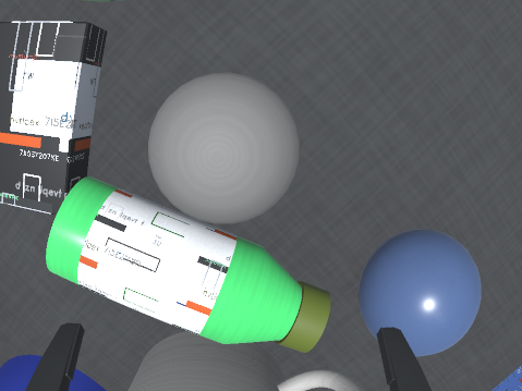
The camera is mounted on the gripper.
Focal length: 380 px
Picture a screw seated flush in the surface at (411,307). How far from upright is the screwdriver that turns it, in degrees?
36

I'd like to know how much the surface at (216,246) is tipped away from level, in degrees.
63

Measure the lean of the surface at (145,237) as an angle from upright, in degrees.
48

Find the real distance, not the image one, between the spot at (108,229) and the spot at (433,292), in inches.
5

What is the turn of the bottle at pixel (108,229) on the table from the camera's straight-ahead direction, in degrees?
63

